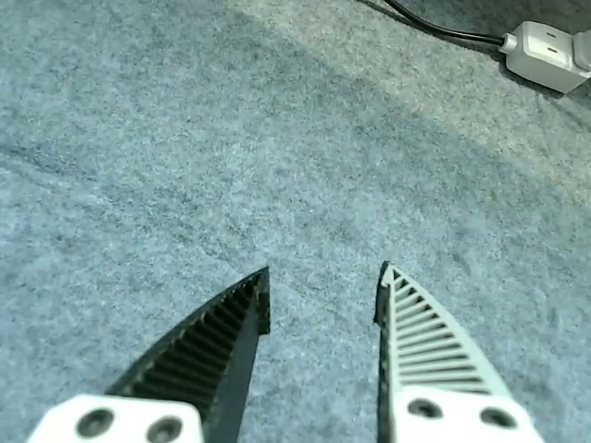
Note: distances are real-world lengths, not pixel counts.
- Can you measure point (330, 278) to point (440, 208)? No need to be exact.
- 7 cm
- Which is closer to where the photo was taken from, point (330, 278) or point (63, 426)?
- point (63, 426)
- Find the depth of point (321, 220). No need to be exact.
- 20 cm
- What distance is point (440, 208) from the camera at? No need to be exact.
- 22 cm
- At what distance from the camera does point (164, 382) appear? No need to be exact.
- 9 cm
